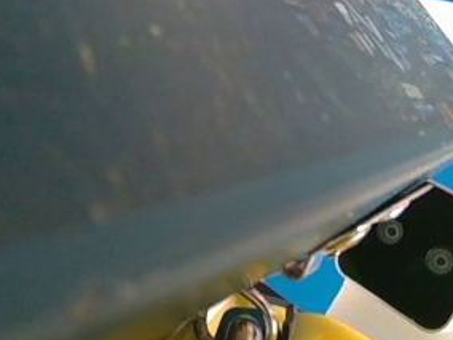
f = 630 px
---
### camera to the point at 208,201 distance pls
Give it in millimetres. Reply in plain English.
The range from the camera to the point at 208,201 is 60 mm.

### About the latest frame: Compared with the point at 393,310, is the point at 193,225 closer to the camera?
Yes

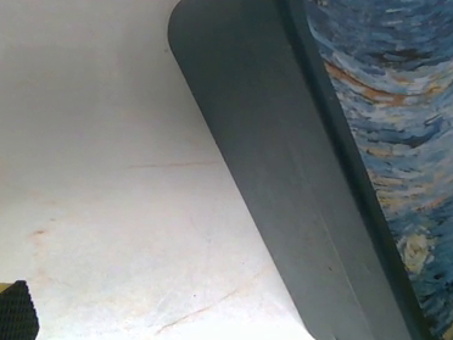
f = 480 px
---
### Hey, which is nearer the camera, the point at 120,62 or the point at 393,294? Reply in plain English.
Between the point at 120,62 and the point at 393,294, the one closer to the camera is the point at 393,294.

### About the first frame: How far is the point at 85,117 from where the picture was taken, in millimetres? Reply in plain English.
Looking through the camera, the point at 85,117 is about 54 mm away.

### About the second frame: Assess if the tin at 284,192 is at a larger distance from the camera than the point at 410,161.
Yes

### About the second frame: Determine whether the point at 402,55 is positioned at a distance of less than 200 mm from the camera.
Yes

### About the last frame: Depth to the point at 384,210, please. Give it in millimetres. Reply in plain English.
Along the camera's viewing axis, the point at 384,210 is 74 mm out.

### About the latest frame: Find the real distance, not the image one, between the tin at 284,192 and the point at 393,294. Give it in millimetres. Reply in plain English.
The segment joining the tin at 284,192 and the point at 393,294 has a length of 33 mm.

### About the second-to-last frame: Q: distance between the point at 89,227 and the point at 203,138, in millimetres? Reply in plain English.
Between the point at 89,227 and the point at 203,138, the distance is 19 mm.

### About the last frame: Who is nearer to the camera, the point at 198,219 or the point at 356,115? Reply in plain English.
Of the point at 198,219 and the point at 356,115, the lower depth value goes to the point at 356,115.

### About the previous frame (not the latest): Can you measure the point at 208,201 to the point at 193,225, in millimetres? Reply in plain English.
The point at 208,201 and the point at 193,225 sit about 4 mm from each other.

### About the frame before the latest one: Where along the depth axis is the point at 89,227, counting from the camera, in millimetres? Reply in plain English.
Looking through the camera, the point at 89,227 is about 49 mm away.

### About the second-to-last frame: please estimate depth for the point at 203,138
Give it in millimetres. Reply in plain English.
Looking through the camera, the point at 203,138 is about 64 mm away.

